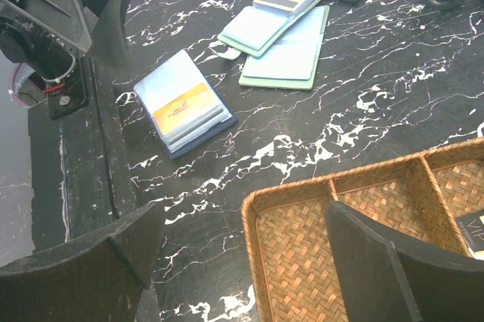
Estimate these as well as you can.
(1) From this vantage point, how far off is the brown woven tray?
Solution: About 0.289 m
(2) How long is the orange credit card, as best you can tell?
Solution: About 0.086 m
